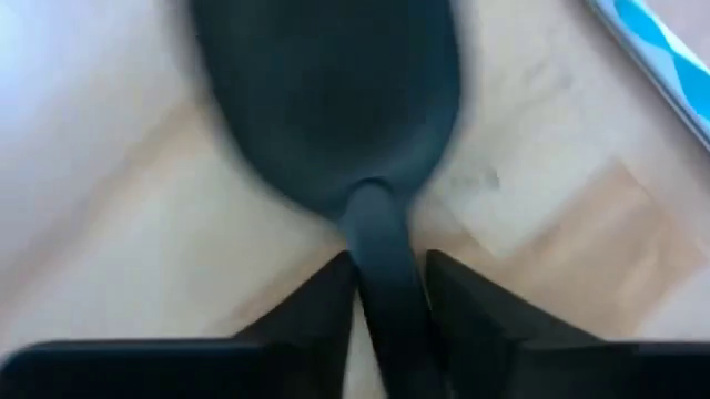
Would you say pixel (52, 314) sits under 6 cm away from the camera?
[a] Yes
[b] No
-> [b]
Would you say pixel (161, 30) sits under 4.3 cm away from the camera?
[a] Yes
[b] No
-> [b]
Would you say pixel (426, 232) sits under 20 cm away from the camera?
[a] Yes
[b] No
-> [a]
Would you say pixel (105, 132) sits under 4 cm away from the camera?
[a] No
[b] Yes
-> [a]
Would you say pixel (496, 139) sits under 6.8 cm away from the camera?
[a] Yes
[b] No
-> [b]
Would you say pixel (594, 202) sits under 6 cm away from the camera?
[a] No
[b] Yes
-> [a]
